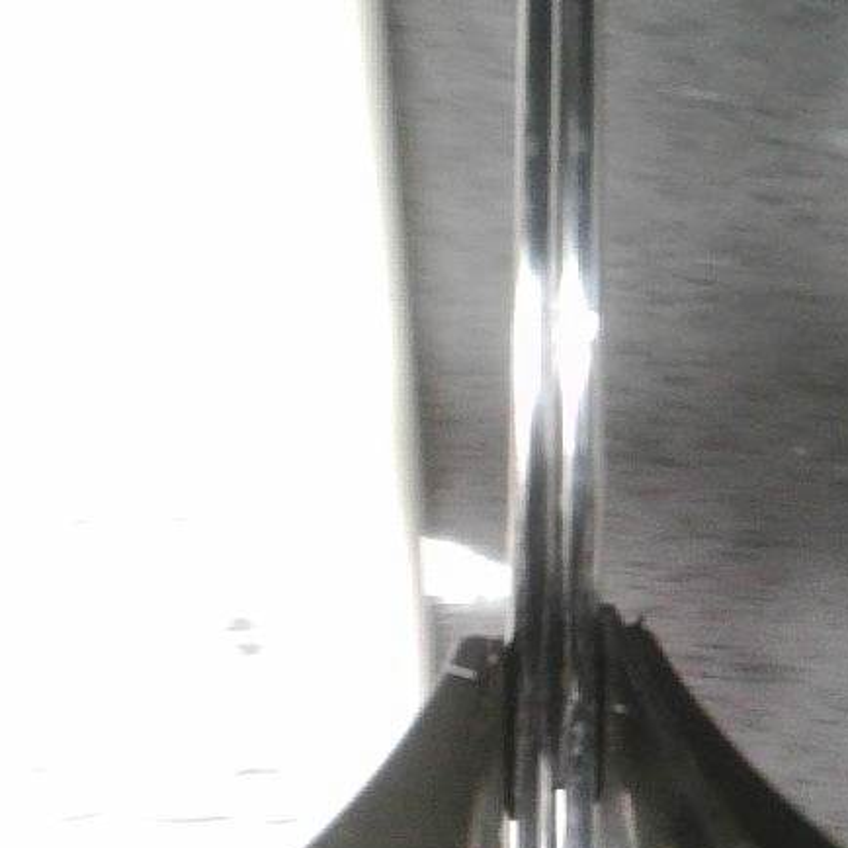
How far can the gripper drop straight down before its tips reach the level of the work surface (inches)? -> The tips are 3.7 in up.
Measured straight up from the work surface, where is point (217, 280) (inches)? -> Its height is 0.0 in.
